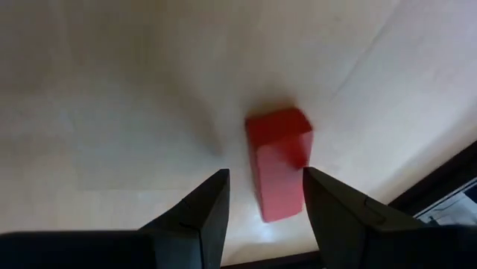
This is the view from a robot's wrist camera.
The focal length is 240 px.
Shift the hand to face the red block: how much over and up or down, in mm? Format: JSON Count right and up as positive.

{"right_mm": 5, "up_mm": 9}

